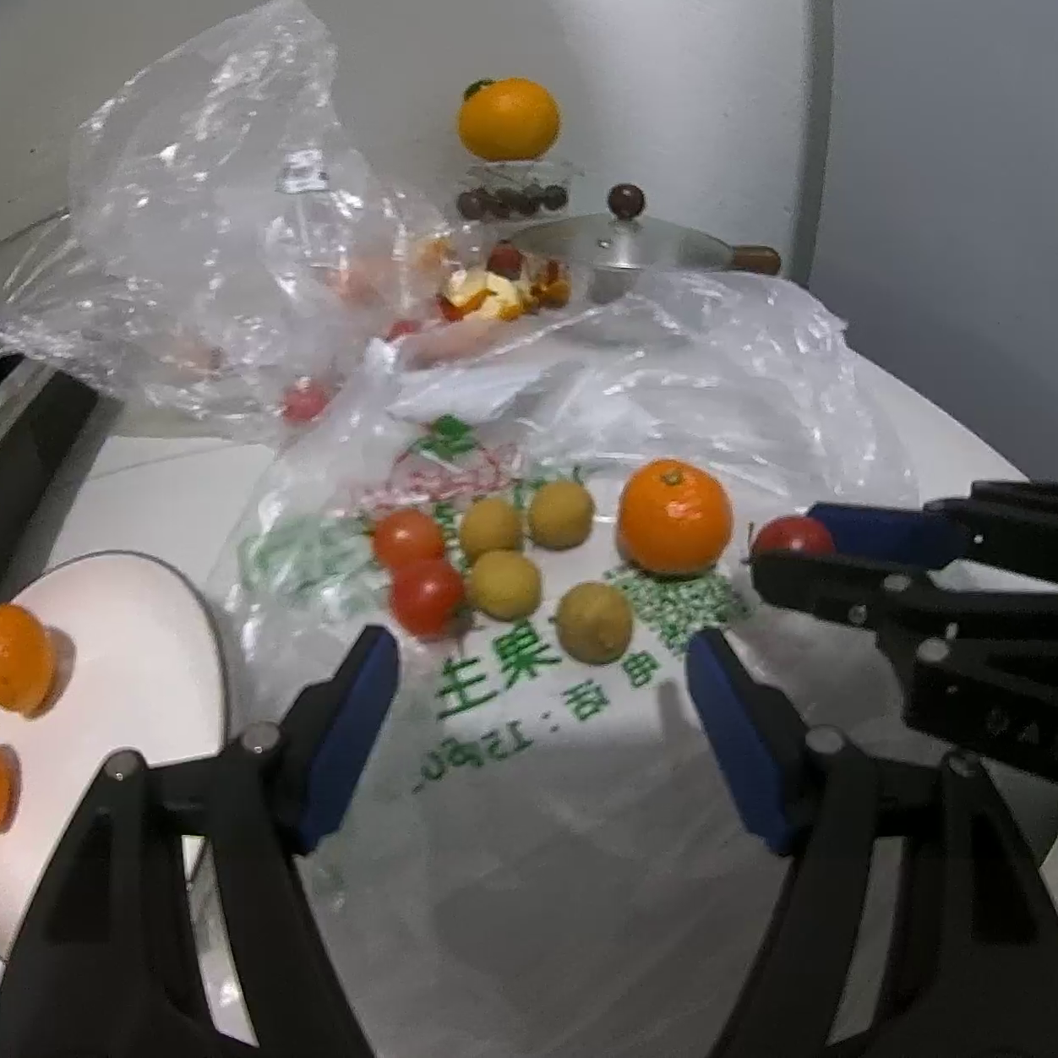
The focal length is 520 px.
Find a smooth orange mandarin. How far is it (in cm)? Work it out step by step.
Location: (675, 518)
Opposite edges: (674, 460), (674, 575)
Size in pixels = 575 − 460 = 115 px
Actual size ≈ 4.3 cm
Distance = focal length × actual size ÷ size in pixels = 520 × 4.3 ÷ 115 = 19.4 cm
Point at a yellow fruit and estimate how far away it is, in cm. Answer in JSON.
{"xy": [506, 121], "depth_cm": 37.0}
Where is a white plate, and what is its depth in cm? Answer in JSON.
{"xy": [130, 624], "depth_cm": 15.9}
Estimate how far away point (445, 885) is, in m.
0.11
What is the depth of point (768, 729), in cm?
7.7
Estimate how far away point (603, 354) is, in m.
0.22
